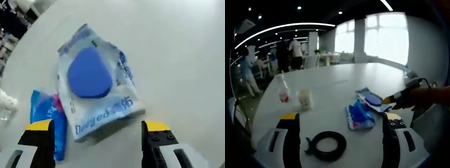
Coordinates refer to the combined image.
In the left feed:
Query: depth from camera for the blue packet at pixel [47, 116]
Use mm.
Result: 173 millimetres
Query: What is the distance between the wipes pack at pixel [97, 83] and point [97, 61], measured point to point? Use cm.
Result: 4.0 centimetres
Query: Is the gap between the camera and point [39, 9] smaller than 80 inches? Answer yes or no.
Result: yes
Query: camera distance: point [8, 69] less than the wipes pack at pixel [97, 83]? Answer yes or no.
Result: no
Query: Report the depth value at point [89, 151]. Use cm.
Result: 14.3 centimetres
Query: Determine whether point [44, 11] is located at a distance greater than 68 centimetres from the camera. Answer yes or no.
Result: yes
